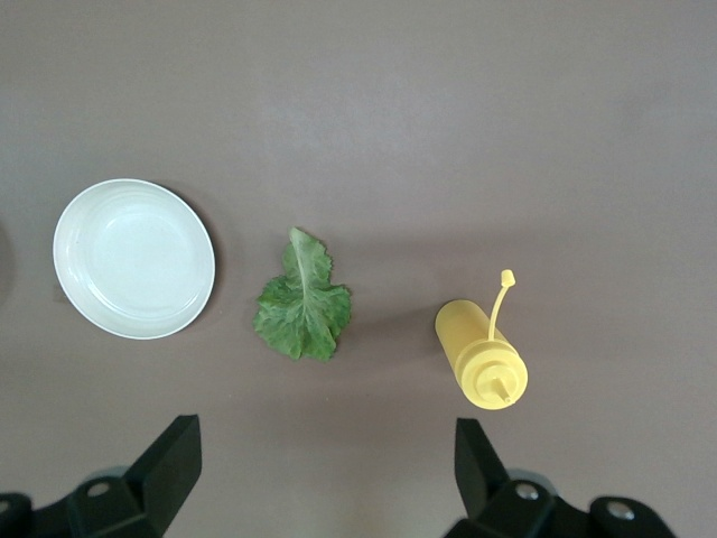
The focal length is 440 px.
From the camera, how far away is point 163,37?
49.7 centimetres

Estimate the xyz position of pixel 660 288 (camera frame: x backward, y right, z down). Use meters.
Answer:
(-0.544, 0.379, 0.023)

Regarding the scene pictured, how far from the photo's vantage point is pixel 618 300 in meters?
0.548

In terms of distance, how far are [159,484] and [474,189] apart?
0.475 metres

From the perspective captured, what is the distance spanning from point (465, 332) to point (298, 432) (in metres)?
0.294

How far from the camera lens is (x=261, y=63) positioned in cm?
50.0

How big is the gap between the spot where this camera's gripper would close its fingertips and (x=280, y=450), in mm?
490

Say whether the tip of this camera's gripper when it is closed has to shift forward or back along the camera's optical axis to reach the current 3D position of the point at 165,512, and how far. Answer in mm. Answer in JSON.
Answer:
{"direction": "back", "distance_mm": 42}

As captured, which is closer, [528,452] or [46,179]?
[46,179]

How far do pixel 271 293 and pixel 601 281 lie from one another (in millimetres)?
416

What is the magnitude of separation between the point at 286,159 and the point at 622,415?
1.823 feet

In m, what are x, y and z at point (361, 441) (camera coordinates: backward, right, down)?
(-0.598, 0.000, 0.235)

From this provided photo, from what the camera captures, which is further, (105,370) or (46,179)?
(105,370)

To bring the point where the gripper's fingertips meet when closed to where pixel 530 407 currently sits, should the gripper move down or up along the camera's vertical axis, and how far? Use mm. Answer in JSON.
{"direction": "down", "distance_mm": 124}

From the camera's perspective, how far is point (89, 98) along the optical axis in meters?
0.512

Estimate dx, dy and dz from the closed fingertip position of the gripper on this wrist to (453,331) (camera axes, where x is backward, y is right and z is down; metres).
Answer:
(-0.307, 0.111, 0.006)

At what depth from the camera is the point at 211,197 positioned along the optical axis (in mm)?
533

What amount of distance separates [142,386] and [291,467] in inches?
9.24

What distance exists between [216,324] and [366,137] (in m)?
0.306

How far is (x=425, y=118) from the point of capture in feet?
1.665

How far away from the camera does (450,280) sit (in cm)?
54.8

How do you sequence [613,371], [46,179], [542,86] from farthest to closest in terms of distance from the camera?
[613,371] → [46,179] → [542,86]

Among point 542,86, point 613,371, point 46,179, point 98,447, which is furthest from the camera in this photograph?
point 98,447

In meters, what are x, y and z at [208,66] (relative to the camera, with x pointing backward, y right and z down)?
(-0.502, -0.178, -0.238)

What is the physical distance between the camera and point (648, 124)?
503 mm

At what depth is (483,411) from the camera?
584 mm

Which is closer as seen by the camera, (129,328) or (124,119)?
(124,119)
